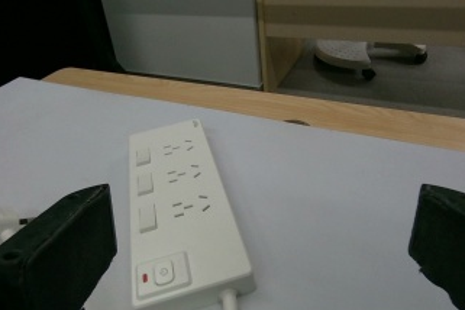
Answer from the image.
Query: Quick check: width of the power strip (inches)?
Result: 3.3
